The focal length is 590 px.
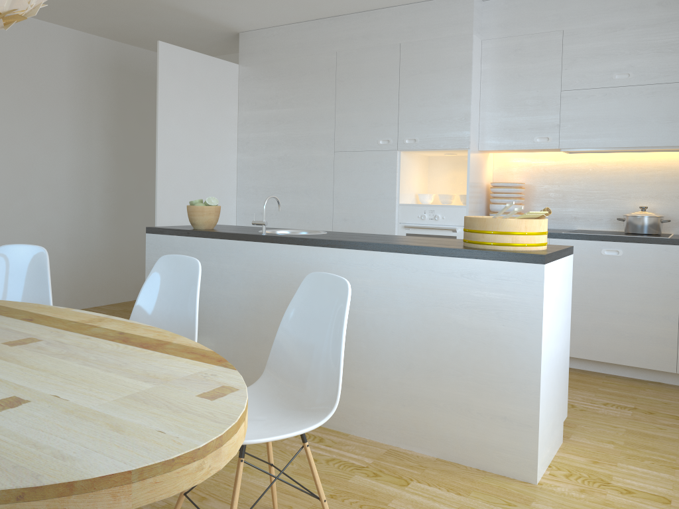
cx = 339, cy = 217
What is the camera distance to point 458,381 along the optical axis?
258cm

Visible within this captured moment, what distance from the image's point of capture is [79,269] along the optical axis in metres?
5.74

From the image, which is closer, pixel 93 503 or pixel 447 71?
pixel 93 503

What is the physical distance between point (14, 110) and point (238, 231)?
3.04 m

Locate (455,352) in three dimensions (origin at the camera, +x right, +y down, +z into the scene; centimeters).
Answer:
(51, 60, 259)

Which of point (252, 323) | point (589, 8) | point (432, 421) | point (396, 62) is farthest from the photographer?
point (396, 62)

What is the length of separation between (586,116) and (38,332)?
3709 millimetres

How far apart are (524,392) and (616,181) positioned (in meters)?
2.57

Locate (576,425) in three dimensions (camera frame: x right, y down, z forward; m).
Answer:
(1.24, 1.09, 3.07)

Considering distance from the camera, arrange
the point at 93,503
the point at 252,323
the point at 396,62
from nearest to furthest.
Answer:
1. the point at 93,503
2. the point at 252,323
3. the point at 396,62

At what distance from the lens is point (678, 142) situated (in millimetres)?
3853

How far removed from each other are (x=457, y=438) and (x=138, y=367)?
1.63 meters

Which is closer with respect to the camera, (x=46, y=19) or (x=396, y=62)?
(x=396, y=62)

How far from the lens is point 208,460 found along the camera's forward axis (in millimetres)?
1040

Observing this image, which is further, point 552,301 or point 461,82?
point 461,82

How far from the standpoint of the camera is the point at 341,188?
500 centimetres

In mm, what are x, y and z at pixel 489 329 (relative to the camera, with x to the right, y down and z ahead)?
(641, 476, 2503)

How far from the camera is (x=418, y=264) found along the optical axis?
8.77ft

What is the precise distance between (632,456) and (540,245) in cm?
109

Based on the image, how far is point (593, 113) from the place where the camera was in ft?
13.5

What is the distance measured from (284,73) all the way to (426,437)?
11.8 ft

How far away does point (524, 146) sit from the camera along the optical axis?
438cm

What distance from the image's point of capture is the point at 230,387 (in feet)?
4.37
